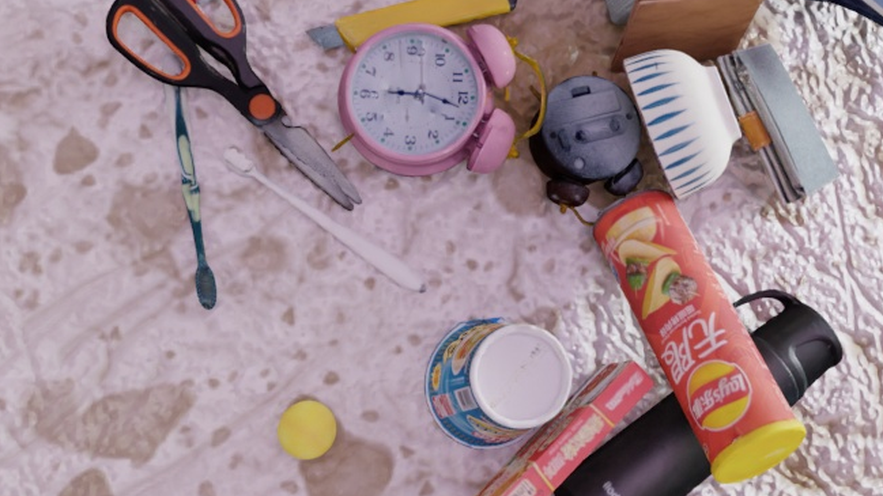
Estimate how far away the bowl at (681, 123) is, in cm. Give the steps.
Opposite edges: (659, 49), (709, 186)
Real size across the view ≈ 11.2 cm
Size in pixels = √((709 − 659)² + (186 − 49)²) = 146 px
Focal length ≈ 1250 px
Depth = focal length × real size / size in pixels = 1250 × 11.2 / 146 = 95.9 cm
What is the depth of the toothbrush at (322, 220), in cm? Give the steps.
Opposite edges: (224, 150), (424, 289)
Real size across the view ≈ 18.0 cm
Size in pixels = √((424 − 224)² + (289 − 150)²) = 244 px
Depth = focal length × real size / size in pixels = 1250 × 18.0 / 244 = 92.2 cm
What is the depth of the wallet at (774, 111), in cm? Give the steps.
Opposite edges: (737, 50), (813, 193)
Real size across the view ≈ 13.1 cm
Size in pixels = √((813 − 737)² + (193 − 50)²) = 162 px
Depth = focal length × real size / size in pixels = 1250 × 13.1 / 162 = 101.1 cm
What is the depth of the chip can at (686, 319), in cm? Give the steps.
Opposite edges: (630, 196), (768, 470)
Real size across the view ≈ 22.4 cm
Size in pixels = √((768 − 630)² + (470 − 196)²) = 307 px
Depth = focal length × real size / size in pixels = 1250 × 22.4 / 307 = 91.2 cm
